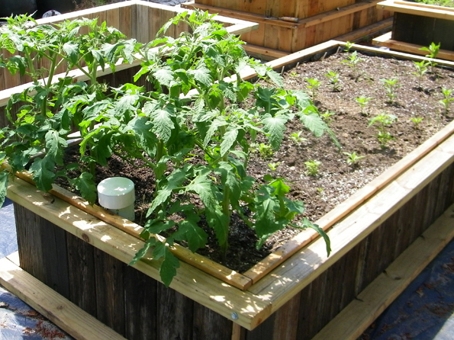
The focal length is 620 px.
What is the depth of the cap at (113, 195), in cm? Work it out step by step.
Endpoints: (97, 193), (135, 193)
Actual size ≈ 11.9 cm
Size in pixels = 135 - 97 = 38 px
Depth = focal length * actual size / size in pixels = 620 * 11.9 / 38 = 194.2 cm
